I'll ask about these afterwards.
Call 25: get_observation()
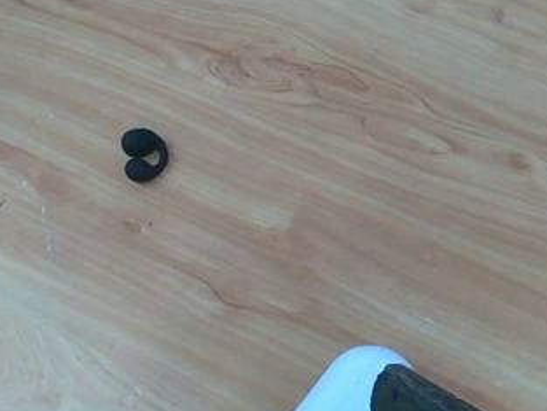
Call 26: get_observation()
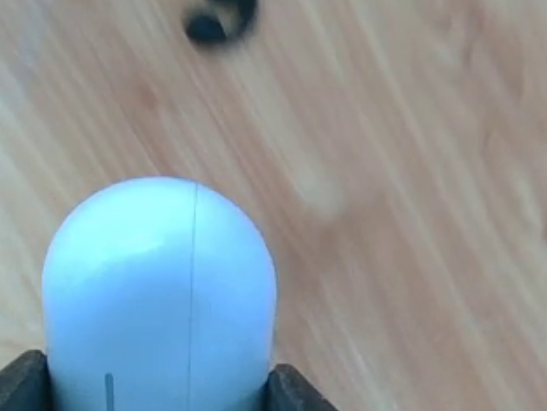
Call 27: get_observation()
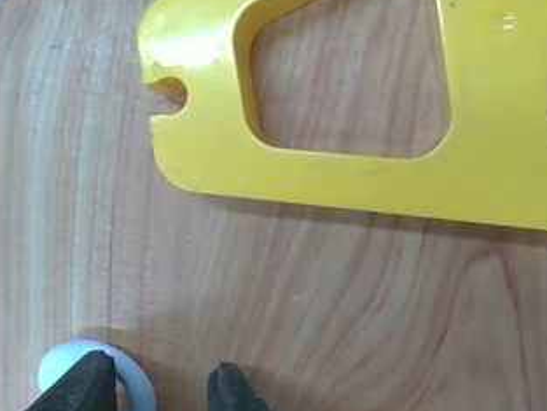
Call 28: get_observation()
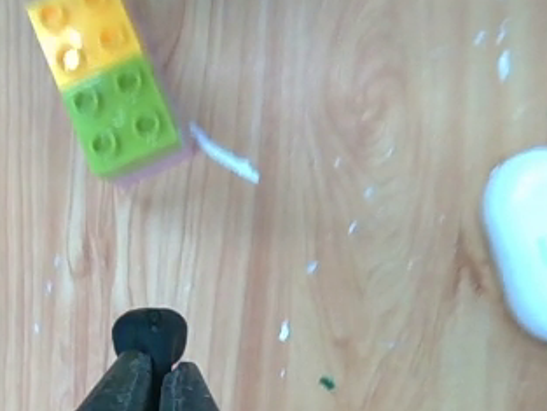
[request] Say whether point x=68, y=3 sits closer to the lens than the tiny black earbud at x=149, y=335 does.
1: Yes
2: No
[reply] 2
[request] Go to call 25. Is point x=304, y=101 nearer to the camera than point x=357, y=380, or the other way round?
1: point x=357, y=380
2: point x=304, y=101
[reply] 1
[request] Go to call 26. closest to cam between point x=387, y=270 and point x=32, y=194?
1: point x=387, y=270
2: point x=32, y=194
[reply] 2
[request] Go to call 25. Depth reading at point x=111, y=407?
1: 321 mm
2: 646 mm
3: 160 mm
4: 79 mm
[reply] 1
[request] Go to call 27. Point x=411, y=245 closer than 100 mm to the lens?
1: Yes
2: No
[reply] 2
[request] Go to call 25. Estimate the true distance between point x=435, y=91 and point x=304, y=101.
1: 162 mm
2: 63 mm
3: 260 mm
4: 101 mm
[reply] 2
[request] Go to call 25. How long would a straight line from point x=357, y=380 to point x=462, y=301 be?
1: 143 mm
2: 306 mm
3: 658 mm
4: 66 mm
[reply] 4
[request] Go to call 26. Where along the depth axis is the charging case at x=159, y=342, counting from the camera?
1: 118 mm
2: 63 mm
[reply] 1
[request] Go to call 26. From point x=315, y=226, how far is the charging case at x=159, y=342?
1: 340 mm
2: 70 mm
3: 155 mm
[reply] 3
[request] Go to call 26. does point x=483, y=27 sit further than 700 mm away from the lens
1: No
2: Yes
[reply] 1
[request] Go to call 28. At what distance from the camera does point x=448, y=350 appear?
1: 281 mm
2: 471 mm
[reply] 1
